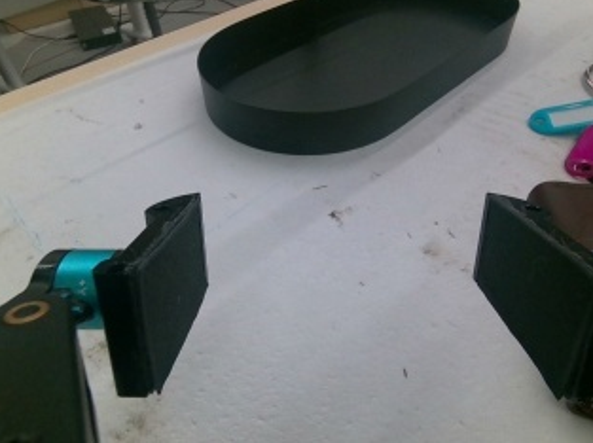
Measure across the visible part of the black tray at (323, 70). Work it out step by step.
True span ≈ 20.0 cm
Edge pixels: (199, 70), (474, 70)
Apparent span = 474 − 199 = 275 px
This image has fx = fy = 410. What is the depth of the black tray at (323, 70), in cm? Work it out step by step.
Depth = focal length × true span ÷ apparent span = 410 × 20.0 ÷ 275 = 29.8 cm
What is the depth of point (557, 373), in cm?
7.7
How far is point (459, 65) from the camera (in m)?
0.287
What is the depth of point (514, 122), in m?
0.269
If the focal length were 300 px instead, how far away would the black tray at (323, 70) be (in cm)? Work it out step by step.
Depth = focal length × true span ÷ apparent span = 300 × 20.0 ÷ 275 = 21.8 cm
